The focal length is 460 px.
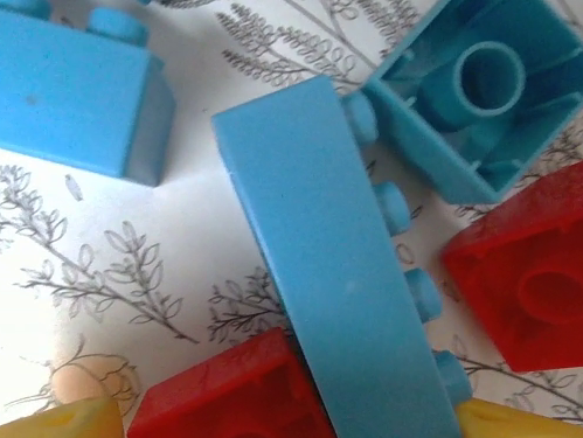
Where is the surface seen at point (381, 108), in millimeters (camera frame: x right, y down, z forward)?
(16, -20, 85)

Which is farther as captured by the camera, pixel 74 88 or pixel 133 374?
pixel 133 374

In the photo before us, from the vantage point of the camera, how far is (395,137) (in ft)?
0.30

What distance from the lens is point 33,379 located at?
93 mm

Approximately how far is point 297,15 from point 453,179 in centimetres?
4.8

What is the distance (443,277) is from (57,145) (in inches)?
3.27

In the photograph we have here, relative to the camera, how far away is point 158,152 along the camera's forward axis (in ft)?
0.29

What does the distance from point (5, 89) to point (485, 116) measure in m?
0.08

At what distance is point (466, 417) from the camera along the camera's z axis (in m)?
0.08

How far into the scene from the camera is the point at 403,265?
0.10 m

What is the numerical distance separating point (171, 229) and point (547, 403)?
3.83 inches

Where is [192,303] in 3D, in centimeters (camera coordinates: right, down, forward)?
(-2.2, 1.8, 9.8)

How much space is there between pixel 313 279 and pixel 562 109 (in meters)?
0.06

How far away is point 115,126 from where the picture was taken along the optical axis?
65mm

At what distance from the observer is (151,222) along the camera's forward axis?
3.80 inches

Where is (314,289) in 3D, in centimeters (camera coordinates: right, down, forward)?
(0.4, 1.1, 7.0)

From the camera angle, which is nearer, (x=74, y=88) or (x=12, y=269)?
(x=74, y=88)

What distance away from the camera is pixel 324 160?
0.228 ft

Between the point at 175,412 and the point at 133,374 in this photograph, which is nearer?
the point at 175,412

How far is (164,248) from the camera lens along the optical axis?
0.10 meters
